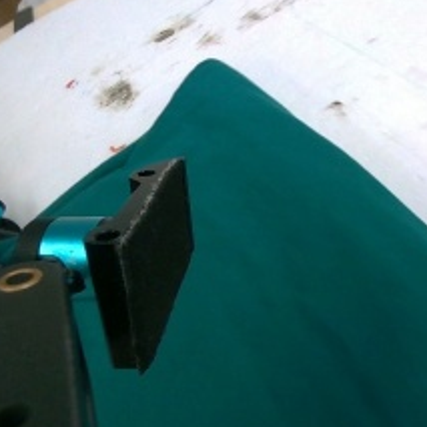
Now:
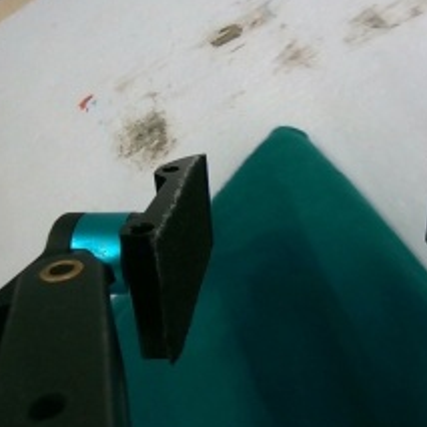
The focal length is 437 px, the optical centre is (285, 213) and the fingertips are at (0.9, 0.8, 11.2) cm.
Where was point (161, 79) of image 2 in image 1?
[123, 63]
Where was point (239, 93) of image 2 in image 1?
[176, 63]
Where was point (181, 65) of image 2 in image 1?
[136, 54]
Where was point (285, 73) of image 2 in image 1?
[204, 49]
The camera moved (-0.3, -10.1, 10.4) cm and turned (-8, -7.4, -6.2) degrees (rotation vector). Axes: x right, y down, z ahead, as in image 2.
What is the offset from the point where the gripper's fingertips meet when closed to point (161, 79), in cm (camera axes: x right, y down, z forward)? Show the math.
Same point in image 1: (123, 63)
Lens distortion: small
Without the rotation = (123, 63) rotated by (8, 7.4, 6.2) degrees = (197, -16)
Disparity in y = -16 - 79 = -95 px
Pixels from centre = -16 - 213 = -229 px
Depth = (focal length × move down - pixels from centre × move ahead) / disparity = (437 × (-10.1) - (-229) × 10.4) / (-95) = (-4413.7 - (-2381.6)) / (-95) = -2032.1 / (-95) = 21.4 cm
Right of the camera = (x - centre x) × depth / focal length = (161 - 285) × 21.4 / 437 = -6.1 cm
Down from the camera = (y - centre y) × depth / focal length = (79 - 213) × 21.4 / 437 = -6.6 cm
From the fingertips = (right, down, depth) - fingertips = (-6.1, -6.6, 21.4) - (0.9, 0.8, 11.2) = (-7.0, -7.4, 10.2) cm
Would the fingertips close on that exact spot? no
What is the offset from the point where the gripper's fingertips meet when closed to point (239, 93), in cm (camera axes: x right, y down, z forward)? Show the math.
Same point in image 1: (176, 63)
Lens distortion: small
Without the rotation = (176, 63) rotated by (8, 7.4, 6.2) degrees = (250, -13)
Disparity in y = -13 - 93 = -106 px
Pixels from centre = -13 - 213 = -226 px
Depth = (focal length × move down - pixels from centre × move ahead) / disparity = (437 × (-10.1) - (-226) × 10.4) / (-106) = (-4413.7 - (-2350.4)) / (-106) = -2063.3 / (-106) = 19.5 cm
Right of the camera = (x - centre x) × depth / focal length = (239 - 285) × 19.5 / 437 = -2.1 cm
Down from the camera = (y - centre y) × depth / focal length = (93 - 213) × 19.5 / 437 = -5.4 cm
From the fingertips = (right, down, depth) - fingertips = (-2.1, -5.4, 19.5) - (0.9, 0.8, 11.2) = (-3.0, -6.2, 8.3) cm
Would the fingertips close on that exact spot? no
